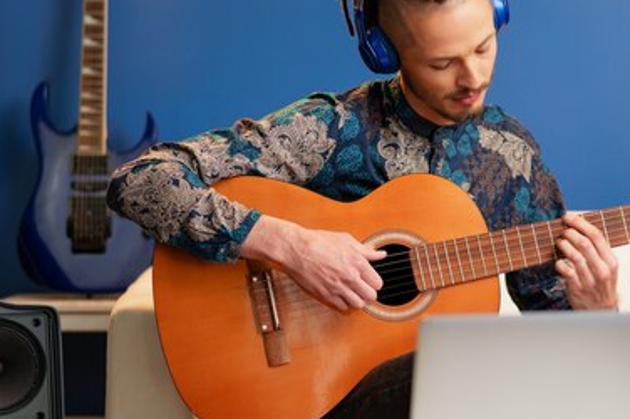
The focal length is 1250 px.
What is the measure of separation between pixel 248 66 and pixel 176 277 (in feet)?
4.44

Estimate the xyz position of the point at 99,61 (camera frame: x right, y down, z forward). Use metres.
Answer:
(-0.50, -0.34, 2.89)

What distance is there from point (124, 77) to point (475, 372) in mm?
2136

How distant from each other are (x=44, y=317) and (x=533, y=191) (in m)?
0.84

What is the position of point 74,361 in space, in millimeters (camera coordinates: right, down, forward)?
(-583, 367, 3065)

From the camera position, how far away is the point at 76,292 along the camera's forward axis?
292cm

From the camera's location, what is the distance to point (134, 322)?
184 cm

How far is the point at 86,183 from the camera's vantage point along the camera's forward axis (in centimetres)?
287

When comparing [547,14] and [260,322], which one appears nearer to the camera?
[260,322]

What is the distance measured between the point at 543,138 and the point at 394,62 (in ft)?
3.90

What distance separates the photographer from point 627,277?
8.03 feet

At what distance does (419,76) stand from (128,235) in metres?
1.23

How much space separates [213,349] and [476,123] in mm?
546

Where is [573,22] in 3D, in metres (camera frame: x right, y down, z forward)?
(0.61, -0.44, 2.95)

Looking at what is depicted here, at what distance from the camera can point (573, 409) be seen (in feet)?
3.40

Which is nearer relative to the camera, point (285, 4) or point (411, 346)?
point (411, 346)

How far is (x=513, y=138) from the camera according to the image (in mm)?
1915

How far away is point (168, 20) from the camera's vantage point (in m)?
3.01

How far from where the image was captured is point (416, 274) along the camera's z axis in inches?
67.2

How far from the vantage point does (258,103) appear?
300 cm
